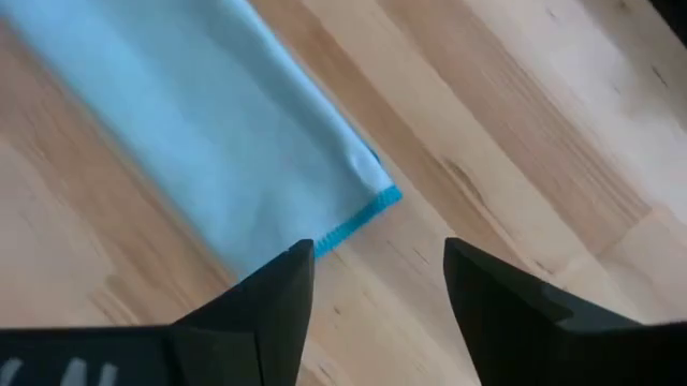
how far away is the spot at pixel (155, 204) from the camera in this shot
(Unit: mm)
Roughly 175 millimetres.
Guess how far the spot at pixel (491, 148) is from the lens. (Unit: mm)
174 millimetres, roughly.
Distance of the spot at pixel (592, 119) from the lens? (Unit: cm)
I'd estimate 17.3 centimetres.
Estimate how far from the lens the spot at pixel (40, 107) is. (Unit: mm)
Around 172 millimetres.
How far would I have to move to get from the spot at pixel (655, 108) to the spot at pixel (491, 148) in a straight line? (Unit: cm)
Best guess: 8.4 centimetres.
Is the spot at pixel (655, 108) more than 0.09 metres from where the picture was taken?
yes
